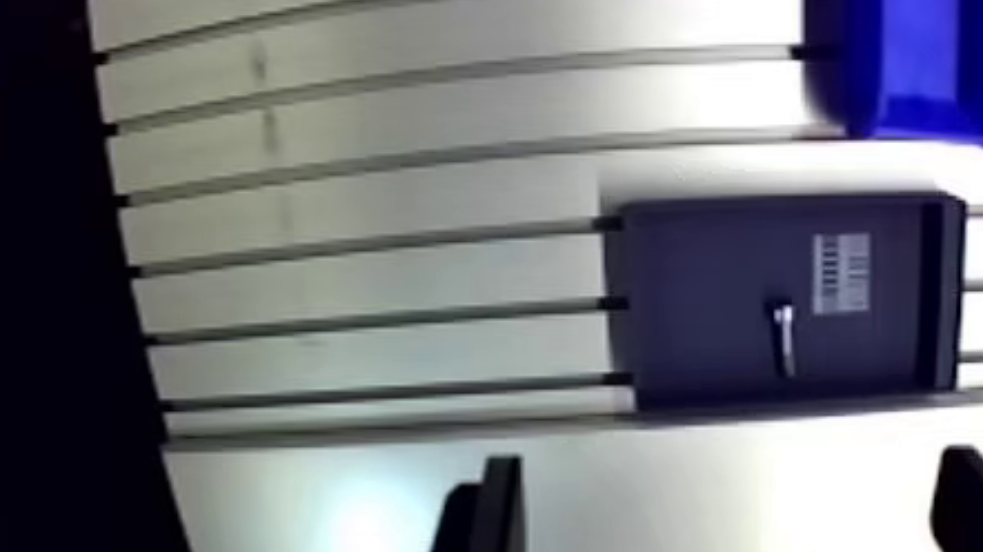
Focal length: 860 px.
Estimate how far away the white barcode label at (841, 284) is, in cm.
54.0
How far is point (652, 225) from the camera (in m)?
0.506
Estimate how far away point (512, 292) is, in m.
0.528
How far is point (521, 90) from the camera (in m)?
0.485
